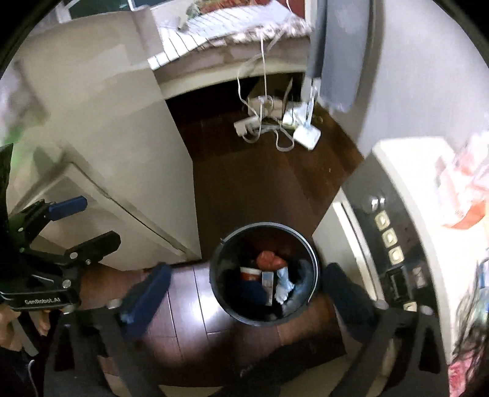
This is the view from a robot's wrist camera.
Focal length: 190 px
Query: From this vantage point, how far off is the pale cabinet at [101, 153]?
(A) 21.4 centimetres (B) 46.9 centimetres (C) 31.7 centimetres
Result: (A)
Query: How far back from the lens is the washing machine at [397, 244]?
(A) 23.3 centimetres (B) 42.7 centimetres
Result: (A)
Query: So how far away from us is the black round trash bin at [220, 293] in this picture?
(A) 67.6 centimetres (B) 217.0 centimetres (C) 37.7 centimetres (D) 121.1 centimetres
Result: (C)
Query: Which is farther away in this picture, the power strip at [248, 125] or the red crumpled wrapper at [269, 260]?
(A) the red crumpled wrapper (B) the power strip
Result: (B)
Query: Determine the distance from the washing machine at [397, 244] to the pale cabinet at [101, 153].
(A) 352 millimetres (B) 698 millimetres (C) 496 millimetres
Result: (C)
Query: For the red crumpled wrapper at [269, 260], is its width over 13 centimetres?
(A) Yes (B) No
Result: (B)
